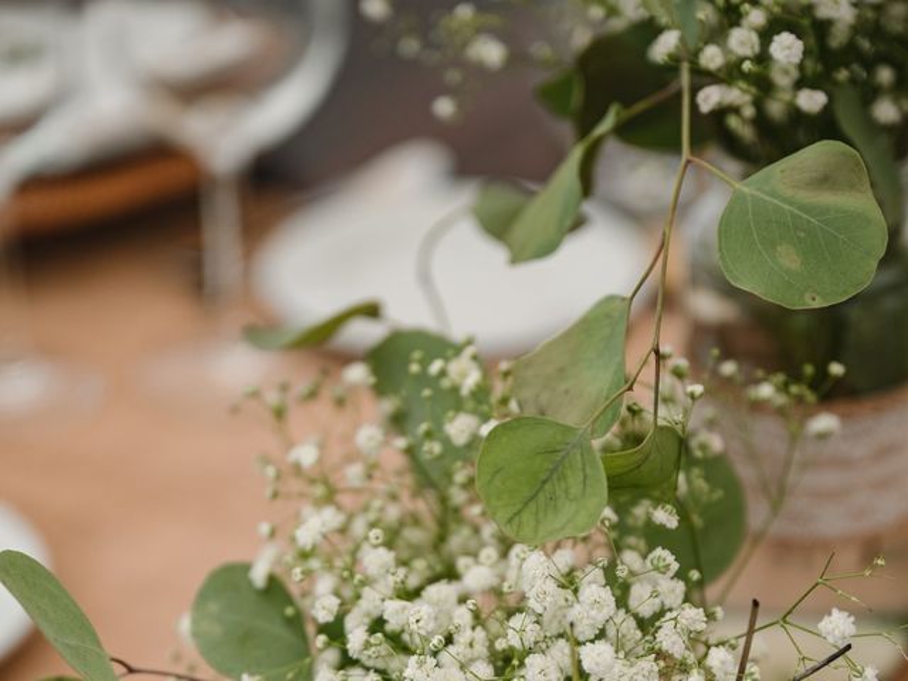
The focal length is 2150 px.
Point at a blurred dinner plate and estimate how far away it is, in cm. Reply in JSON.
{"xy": [463, 260], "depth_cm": 155.8}
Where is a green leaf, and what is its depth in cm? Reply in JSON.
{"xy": [803, 229], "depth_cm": 73.5}
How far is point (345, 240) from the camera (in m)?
1.591
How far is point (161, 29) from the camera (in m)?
1.442
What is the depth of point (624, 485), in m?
0.741
